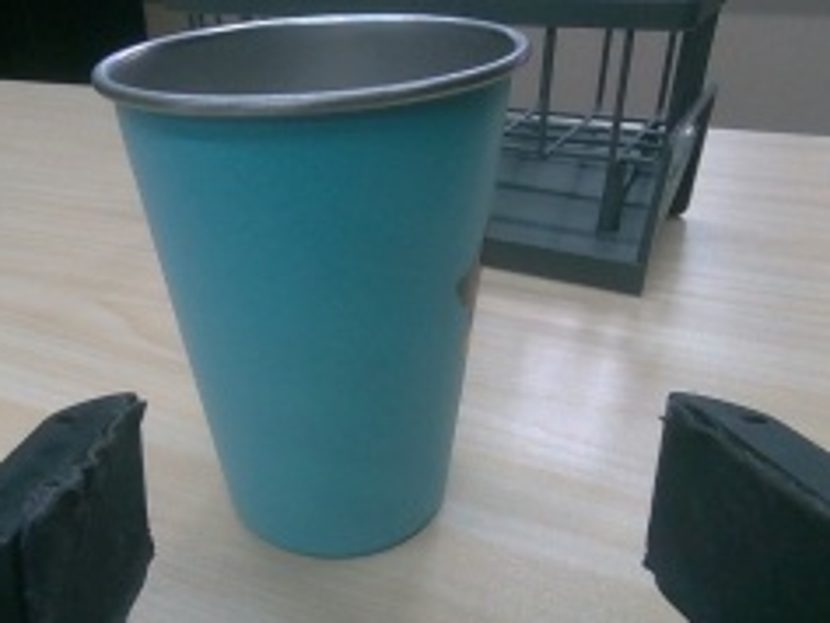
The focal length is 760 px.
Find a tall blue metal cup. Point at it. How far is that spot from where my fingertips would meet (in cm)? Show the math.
Where the fingertips would meet: at (388, 432), depth ~ 11.2 cm
Tall blue metal cup: at (334, 285), depth ~ 13.9 cm
Ahead = object depth - fingertip depth = 13.9 - 11.2 = 2.7 cm
Right of the fingertips ~ -0.8 cm
Down from the fingertips ~ -2.5 cm
Distance = sqrt(ahead**2 + right**2 + down**2) = sqrt(2.7**2 + (-0.8)**2 + (-2.5)**2) = 3.8 cm
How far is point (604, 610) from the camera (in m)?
0.17
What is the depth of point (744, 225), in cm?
34.9
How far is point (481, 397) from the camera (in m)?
0.24
